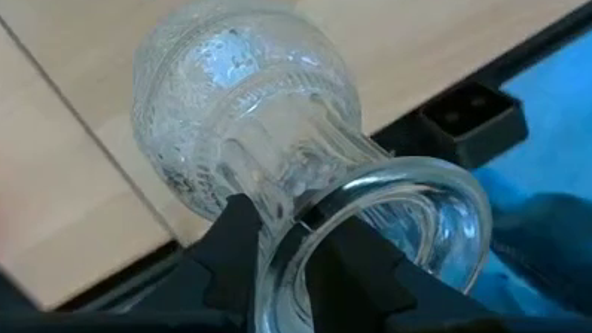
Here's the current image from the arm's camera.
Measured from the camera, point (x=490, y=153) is two hundred ninety-three millimetres away.
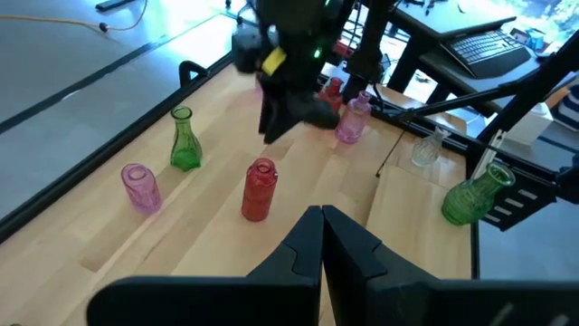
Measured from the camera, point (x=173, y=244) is four hundred eighty-five millimetres away.
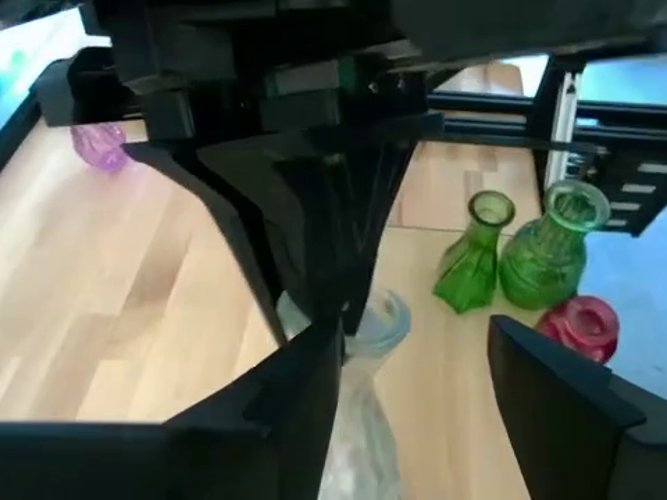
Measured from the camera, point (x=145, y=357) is four hundred seventy-seven millimetres away.
